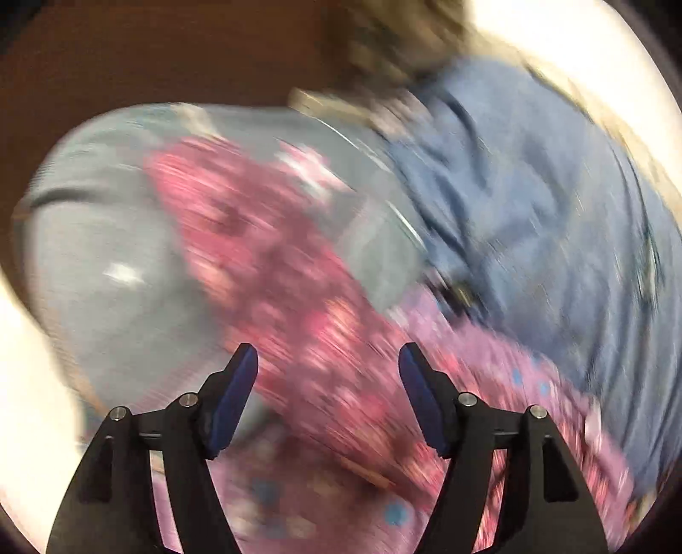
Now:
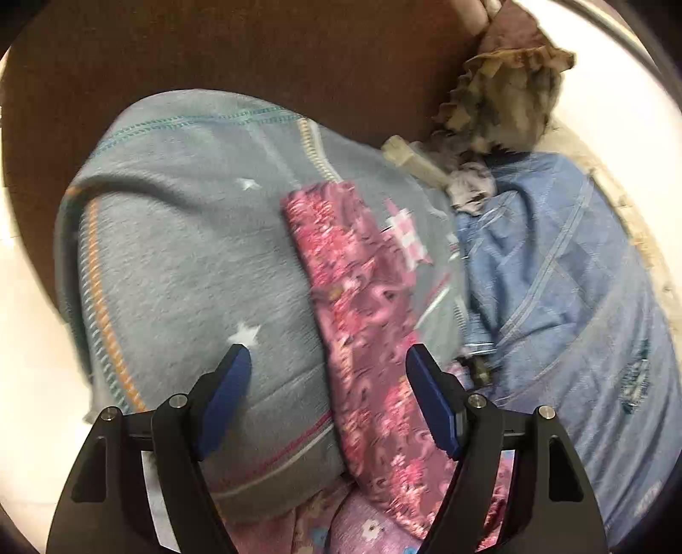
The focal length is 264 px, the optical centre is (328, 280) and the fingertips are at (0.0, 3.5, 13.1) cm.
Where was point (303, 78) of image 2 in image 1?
[203, 76]
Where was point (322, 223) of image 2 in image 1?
[178, 174]
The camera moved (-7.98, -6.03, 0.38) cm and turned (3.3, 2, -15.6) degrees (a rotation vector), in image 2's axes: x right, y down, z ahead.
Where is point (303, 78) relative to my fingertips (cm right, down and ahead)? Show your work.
Same point in image 1: (203, 76)
Lens distortion: too large to triangulate
Depth ≈ 21.9 cm
Right of the camera ≈ -2.6 cm
Down from the camera ≈ -21.5 cm
From the fingertips = (right, down, depth) − fingertips = (-2.6, -21.5, 21.9) − (0.0, 3.5, 13.1) = (-2.6, -25.0, 8.8) cm
Would closing now pinch that exact spot? no
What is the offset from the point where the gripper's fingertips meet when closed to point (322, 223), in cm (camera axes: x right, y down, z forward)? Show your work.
Same point in image 1: (178, 174)
Lens distortion: too large to triangulate
Depth ≈ 15.1 cm
Right of the camera = (x − centre x) × depth ÷ focal length = (322 − 328) × 15.1 ÷ 264 = -0.3 cm
Down from the camera = (y − centre y) × depth ÷ focal length = (223 − 280) × 15.1 ÷ 264 = -3.3 cm
From the fingertips = (right, down, depth) − fingertips = (-0.3, -3.3, 15.1) − (0.0, 3.5, 13.1) = (-0.3, -6.8, 2.0) cm
Would closing now pinch that exact spot? no
